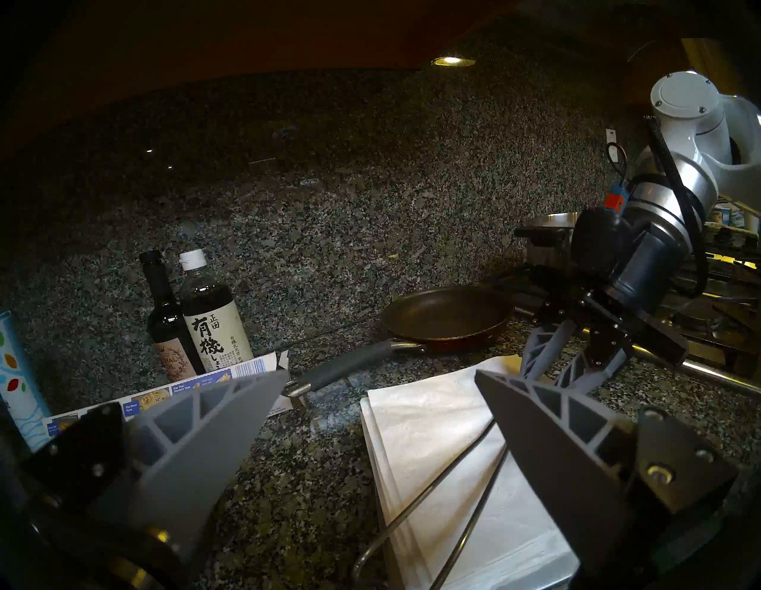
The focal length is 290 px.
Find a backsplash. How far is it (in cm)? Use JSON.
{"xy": [334, 193], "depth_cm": 49.5}
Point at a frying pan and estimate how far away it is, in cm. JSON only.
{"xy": [447, 318], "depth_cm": 48.3}
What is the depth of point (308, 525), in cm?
20.2
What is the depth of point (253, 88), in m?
0.402
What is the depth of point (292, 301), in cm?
50.5
